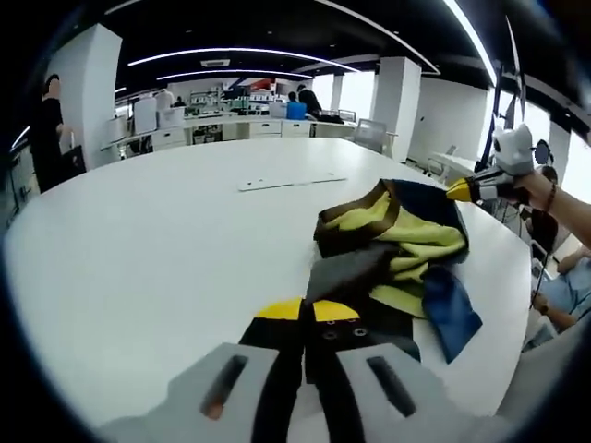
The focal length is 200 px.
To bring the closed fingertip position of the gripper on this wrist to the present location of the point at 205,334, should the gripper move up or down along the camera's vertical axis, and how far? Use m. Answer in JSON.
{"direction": "down", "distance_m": 0.062}

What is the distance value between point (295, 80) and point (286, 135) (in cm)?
543.2

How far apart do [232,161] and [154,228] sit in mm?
380

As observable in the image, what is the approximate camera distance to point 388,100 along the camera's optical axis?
3.573 meters

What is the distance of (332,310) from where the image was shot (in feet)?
0.319

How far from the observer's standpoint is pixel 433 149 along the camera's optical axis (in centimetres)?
394.0

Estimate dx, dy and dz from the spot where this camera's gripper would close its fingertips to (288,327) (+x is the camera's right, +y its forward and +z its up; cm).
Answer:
(-0.5, -4.2, -0.1)

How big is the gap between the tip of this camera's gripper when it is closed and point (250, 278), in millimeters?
112

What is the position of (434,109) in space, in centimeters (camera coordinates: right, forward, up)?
(331.0, 357.0, 275.8)

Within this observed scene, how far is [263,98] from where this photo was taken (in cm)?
515.3

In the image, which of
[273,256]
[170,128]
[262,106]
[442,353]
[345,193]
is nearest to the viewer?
[442,353]

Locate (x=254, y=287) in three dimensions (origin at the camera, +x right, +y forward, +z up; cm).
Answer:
(-5.6, 20.6, -7.9)

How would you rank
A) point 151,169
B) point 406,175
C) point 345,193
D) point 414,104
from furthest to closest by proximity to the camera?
point 414,104, point 406,175, point 151,169, point 345,193

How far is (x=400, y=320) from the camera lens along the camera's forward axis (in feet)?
0.556

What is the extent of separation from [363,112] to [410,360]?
5995 millimetres

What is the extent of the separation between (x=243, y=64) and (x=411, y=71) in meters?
5.125

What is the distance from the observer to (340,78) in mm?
5287

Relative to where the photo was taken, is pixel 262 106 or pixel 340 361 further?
pixel 262 106

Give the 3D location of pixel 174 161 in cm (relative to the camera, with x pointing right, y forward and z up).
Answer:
(-47.8, 58.0, 20.8)

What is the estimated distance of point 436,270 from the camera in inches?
7.30

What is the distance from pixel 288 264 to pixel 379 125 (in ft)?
9.864

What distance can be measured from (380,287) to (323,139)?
1014 millimetres

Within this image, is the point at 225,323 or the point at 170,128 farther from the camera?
the point at 170,128

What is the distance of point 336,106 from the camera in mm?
5728

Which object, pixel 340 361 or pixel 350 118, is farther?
pixel 350 118

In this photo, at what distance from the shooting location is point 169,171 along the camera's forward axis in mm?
493

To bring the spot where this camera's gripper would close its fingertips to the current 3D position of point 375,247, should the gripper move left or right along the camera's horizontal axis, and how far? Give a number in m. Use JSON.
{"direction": "right", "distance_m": 0.082}
